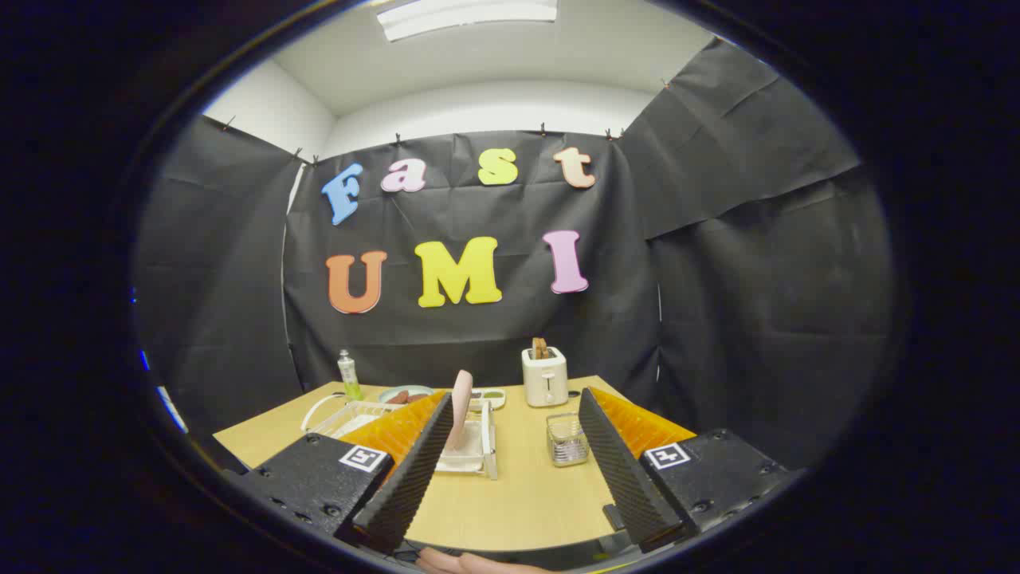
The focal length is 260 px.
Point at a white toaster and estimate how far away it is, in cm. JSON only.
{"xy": [545, 375], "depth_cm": 68.0}
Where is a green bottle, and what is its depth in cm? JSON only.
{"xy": [348, 375], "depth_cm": 66.8}
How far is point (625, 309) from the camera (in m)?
1.053
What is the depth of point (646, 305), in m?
1.049
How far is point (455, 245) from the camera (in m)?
1.026
